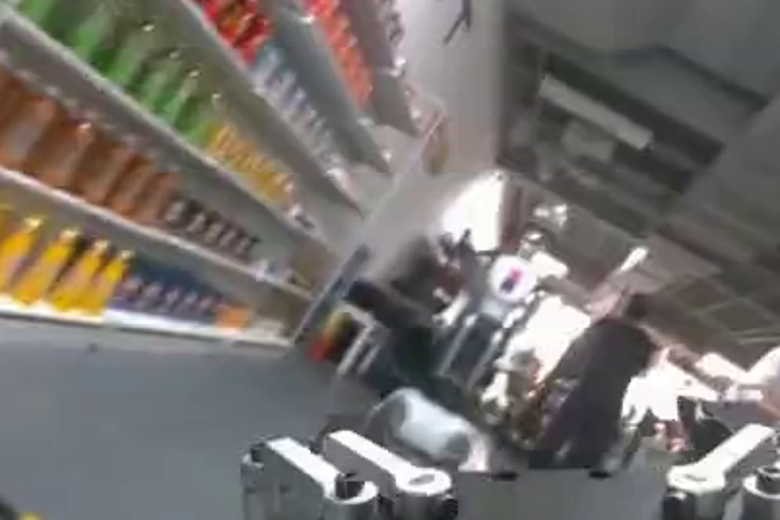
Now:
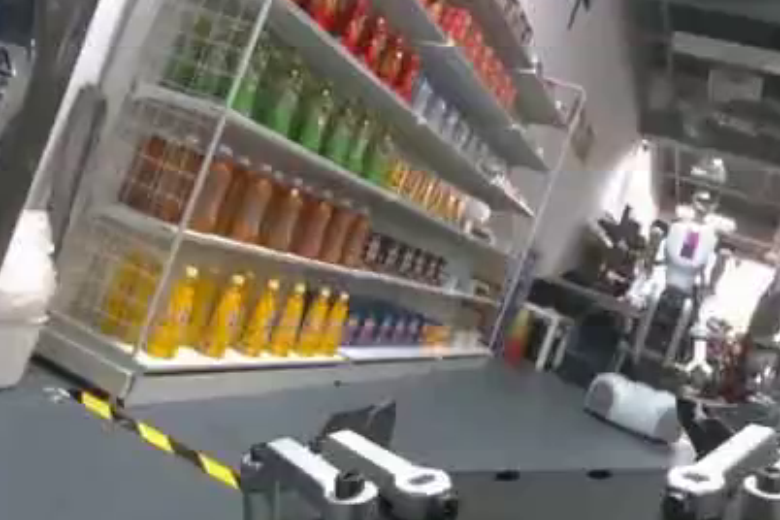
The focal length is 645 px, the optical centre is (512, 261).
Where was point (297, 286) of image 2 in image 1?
[66, 230]
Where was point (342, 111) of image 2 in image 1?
[165, 54]
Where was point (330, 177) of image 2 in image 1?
[135, 121]
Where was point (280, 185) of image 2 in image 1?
[66, 114]
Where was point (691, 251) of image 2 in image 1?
[512, 286]
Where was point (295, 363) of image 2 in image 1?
[42, 317]
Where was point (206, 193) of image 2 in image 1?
out of view
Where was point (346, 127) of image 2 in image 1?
[166, 72]
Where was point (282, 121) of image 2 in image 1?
[84, 43]
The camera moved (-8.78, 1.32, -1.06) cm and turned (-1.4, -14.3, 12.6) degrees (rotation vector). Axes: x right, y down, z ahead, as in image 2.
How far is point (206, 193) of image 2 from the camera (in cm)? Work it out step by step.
Same point in image 1: out of view, so can't triangulate
Estimated depth ≈ 154.1 cm
